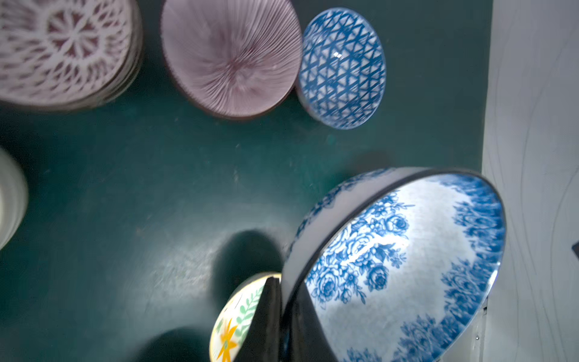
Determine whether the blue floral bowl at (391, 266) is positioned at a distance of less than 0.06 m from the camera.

No.

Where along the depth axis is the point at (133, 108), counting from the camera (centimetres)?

I'd say 20 cm.

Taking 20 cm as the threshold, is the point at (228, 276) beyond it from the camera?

Yes.

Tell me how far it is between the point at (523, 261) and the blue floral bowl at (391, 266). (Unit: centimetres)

My estimate is 53 cm.

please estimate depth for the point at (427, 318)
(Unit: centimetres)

Approximately 13 cm.

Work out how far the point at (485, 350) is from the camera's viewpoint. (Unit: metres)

0.52 m, roughly.

